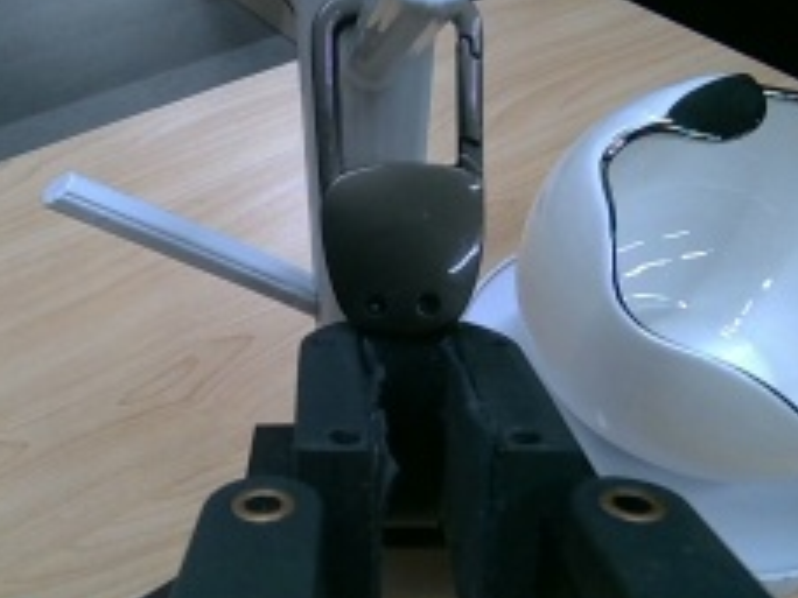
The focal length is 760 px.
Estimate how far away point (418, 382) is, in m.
0.113
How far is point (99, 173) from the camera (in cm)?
40.4
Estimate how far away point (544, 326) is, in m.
0.243
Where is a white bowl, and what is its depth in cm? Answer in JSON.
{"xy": [743, 260], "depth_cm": 28.6}
